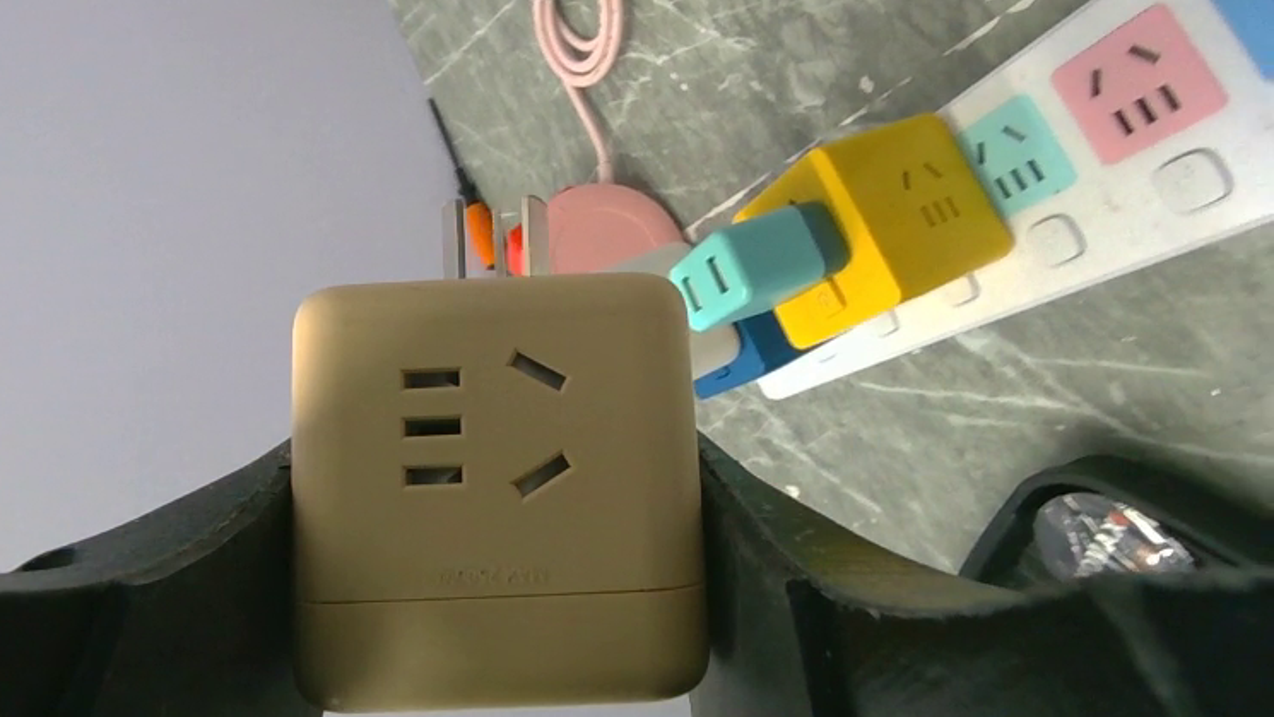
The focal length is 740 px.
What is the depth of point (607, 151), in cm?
51.0
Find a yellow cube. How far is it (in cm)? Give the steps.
Pixel: (893, 183)
Opposite edges: (831, 142), (905, 300)
Size in pixels = sqrt((905 - 831)^2 + (300 - 142)^2) = 174 px
Actual size ≈ 5.7 cm
Depth = focal length * actual size / size in pixels = 740 * 5.7 / 174 = 24.2 cm
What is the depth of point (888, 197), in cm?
24.4
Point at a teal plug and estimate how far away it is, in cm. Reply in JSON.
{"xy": [777, 252], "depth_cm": 23.6}
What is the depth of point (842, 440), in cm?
41.8
